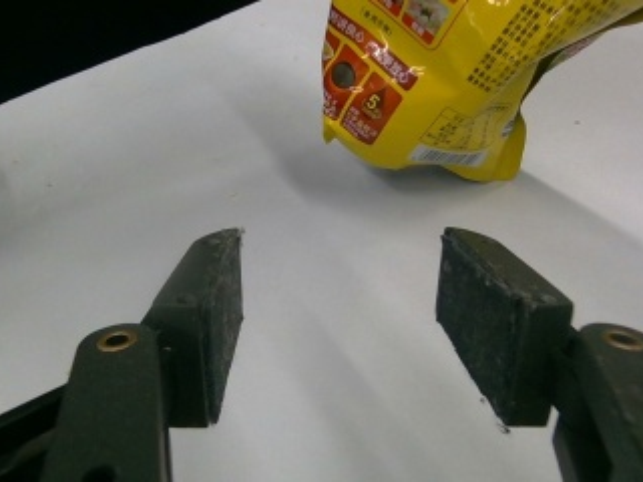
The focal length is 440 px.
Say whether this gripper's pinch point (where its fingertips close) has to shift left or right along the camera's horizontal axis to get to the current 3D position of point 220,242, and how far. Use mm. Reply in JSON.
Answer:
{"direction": "left", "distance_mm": 28}

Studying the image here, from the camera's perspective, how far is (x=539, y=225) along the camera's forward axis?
7.51 inches

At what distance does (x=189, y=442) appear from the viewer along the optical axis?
0.149m

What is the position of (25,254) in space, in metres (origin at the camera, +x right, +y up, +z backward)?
(-0.155, -0.007, -0.221)

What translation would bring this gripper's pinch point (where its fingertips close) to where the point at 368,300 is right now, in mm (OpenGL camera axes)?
(14, -16, -65)

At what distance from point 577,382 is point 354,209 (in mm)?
150

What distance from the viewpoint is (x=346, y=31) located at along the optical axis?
0.500ft

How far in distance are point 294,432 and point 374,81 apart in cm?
12.6

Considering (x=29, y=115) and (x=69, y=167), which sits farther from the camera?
(x=29, y=115)

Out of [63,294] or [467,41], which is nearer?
[467,41]

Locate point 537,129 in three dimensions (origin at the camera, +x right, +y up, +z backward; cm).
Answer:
(11.3, 5.9, -23.3)

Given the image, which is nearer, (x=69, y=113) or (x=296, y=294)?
(x=296, y=294)

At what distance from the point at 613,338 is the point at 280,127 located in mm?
223

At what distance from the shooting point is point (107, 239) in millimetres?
220

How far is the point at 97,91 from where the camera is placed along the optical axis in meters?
0.321

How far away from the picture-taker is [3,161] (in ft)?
0.910

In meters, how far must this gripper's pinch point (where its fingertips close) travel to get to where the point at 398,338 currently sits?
0.064

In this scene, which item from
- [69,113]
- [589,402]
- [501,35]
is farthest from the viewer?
[69,113]

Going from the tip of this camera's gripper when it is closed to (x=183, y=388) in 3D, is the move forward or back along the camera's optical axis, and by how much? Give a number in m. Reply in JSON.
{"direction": "back", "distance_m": 0.038}

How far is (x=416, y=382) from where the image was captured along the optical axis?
0.153m

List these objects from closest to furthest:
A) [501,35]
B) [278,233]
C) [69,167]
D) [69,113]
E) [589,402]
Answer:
[589,402] → [501,35] → [278,233] → [69,167] → [69,113]

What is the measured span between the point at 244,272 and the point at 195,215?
1.95 inches

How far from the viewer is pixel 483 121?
0.172m

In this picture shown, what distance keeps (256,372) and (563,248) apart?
13.4cm

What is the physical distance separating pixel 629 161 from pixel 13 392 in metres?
0.289

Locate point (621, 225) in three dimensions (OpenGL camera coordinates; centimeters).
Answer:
(12.5, 0.6, -18.5)

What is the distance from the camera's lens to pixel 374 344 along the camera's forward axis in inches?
6.48
